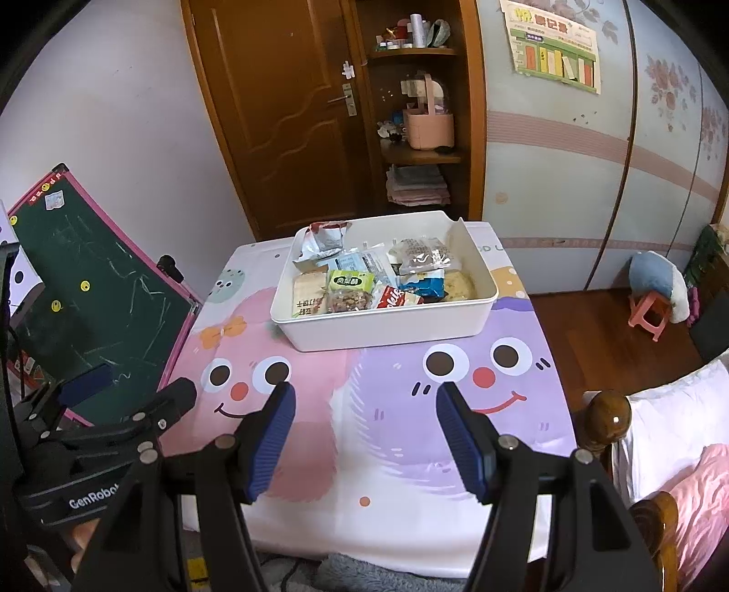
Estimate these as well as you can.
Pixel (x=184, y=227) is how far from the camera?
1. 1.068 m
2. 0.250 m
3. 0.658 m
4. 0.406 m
1
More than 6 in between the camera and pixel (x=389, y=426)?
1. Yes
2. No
1
